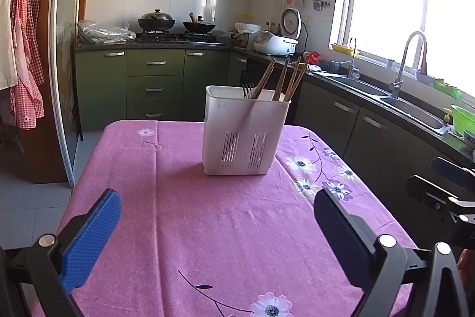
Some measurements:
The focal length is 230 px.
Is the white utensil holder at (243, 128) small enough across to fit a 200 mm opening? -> Yes.
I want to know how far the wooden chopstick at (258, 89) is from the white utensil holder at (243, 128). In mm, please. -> 72 mm.
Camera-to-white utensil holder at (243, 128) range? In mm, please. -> 394 mm.
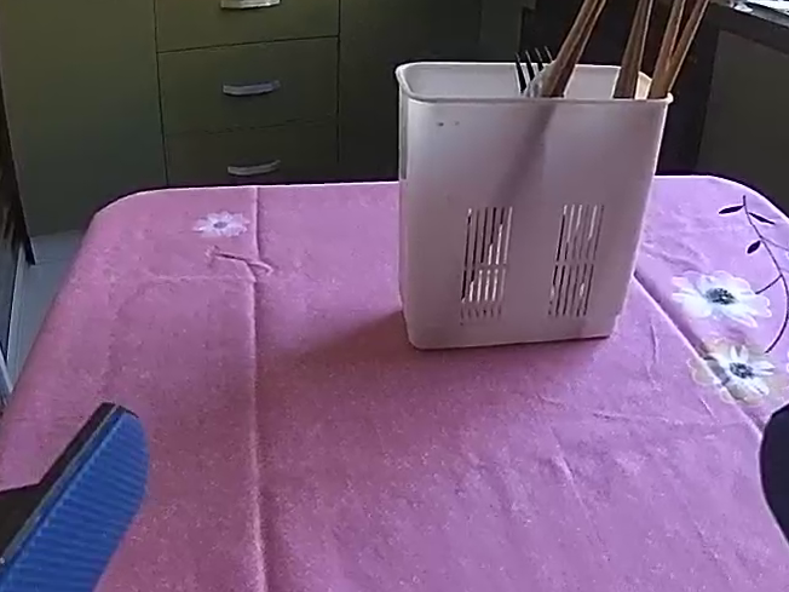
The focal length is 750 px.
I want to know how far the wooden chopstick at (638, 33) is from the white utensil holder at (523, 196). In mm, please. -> 122 mm.
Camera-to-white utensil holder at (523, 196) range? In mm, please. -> 391 mm.
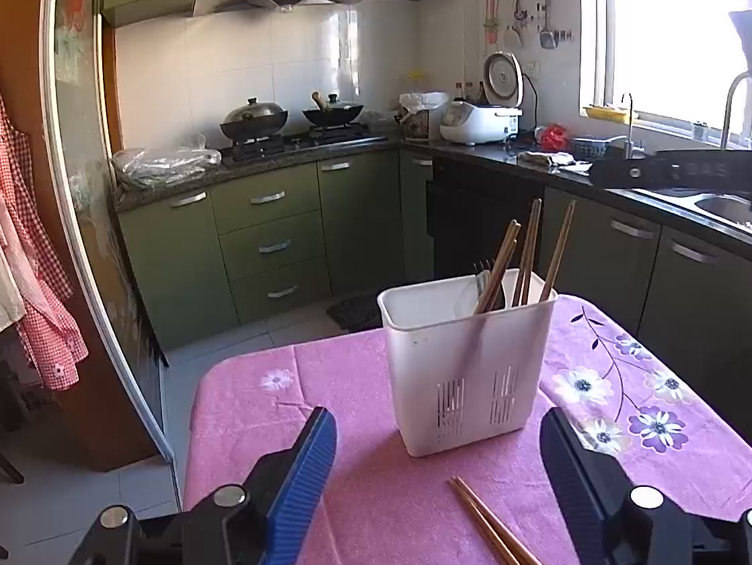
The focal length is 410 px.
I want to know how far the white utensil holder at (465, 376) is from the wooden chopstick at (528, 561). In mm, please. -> 165 mm.
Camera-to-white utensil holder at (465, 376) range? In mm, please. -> 343 mm.
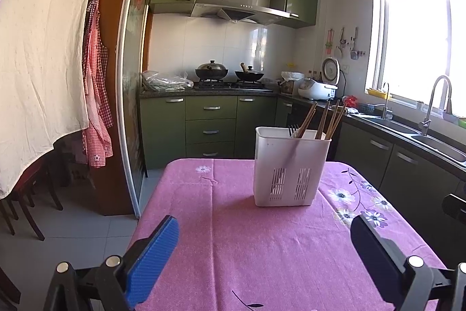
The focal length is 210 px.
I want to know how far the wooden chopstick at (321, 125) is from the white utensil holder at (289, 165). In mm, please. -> 112 mm.
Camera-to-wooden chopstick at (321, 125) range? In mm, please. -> 420 mm.
